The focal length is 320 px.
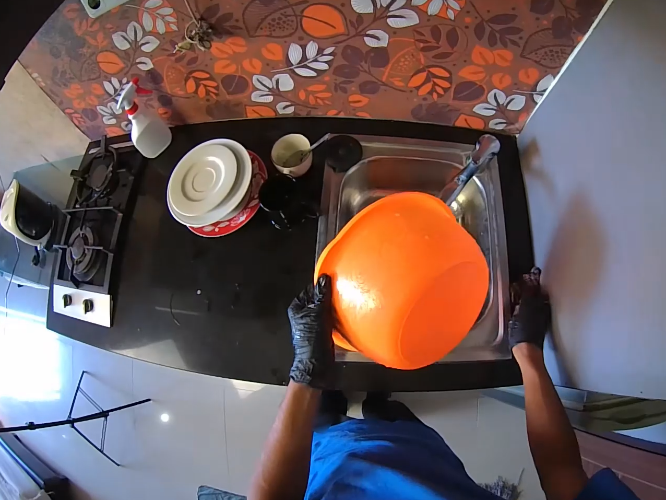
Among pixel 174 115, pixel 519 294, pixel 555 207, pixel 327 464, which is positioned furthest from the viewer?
pixel 174 115

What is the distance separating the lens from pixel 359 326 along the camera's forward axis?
373mm

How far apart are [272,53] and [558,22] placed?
1.818ft

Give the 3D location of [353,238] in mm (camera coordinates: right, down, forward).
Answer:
(24, -13, 385)

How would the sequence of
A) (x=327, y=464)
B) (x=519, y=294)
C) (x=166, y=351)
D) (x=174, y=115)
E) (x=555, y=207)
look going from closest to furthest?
(x=327, y=464) → (x=555, y=207) → (x=519, y=294) → (x=166, y=351) → (x=174, y=115)

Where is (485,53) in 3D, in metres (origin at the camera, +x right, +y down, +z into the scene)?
(0.275, -0.387, 0.484)

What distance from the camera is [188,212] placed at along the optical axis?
0.599 meters

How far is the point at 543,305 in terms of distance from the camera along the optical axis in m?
0.545

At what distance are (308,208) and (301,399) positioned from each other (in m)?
0.354

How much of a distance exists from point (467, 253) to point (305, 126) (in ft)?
2.178

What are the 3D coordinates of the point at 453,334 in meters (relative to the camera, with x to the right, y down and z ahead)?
(0.151, 0.109, 0.380)

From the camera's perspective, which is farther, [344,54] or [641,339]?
[344,54]

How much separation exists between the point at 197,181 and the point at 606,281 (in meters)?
0.772

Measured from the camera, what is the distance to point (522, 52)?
452 millimetres

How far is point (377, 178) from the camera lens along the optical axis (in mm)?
1524

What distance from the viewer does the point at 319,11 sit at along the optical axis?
45.9 centimetres

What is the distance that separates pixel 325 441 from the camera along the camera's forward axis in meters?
0.532

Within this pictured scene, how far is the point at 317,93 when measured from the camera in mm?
683

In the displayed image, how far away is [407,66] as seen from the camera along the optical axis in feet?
1.838

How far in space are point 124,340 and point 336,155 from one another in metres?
0.680

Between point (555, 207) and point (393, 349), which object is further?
point (555, 207)

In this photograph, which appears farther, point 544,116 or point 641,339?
point 544,116

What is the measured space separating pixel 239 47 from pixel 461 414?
1.581 m
